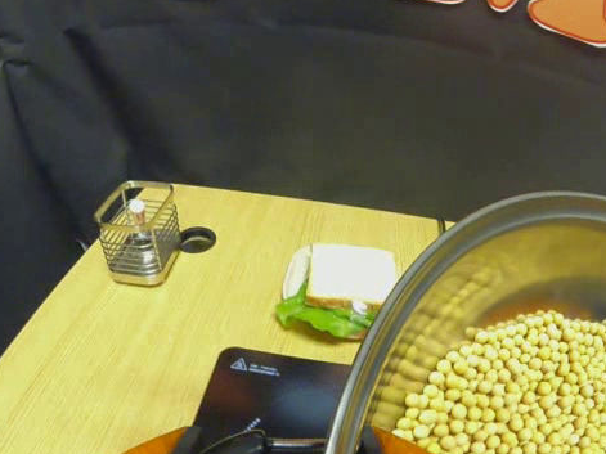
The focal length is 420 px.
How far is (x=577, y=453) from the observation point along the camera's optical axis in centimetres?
14.4

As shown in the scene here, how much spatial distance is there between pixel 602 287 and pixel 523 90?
0.449m

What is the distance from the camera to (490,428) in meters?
0.164

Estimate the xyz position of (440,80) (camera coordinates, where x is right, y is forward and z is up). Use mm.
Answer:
(206, 554, 249)

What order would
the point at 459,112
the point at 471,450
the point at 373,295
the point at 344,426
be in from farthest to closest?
the point at 459,112, the point at 373,295, the point at 471,450, the point at 344,426

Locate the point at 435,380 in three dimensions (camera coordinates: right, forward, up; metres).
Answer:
(0.068, 0.186, -0.085)

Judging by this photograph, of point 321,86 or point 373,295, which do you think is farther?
point 321,86

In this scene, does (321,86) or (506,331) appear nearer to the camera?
(506,331)

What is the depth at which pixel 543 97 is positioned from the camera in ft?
1.708

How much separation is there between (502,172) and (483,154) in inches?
2.00

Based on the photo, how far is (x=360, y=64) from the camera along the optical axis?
0.565m

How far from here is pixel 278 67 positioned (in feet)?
1.934

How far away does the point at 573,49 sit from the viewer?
1.453ft

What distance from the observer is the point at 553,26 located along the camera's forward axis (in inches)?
16.97

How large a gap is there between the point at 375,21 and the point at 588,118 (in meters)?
0.366

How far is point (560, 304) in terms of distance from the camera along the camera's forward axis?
0.687 feet

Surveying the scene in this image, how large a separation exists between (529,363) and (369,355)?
124 mm

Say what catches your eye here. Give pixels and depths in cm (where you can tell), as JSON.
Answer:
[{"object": "plate", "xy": [296, 277], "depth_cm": 45.0}, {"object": "steel pot", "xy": [580, 305], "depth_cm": 20.8}, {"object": "black induction cooktop", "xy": [272, 386]}, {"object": "wire basket", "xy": [139, 233]}, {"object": "desk", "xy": [90, 368]}]
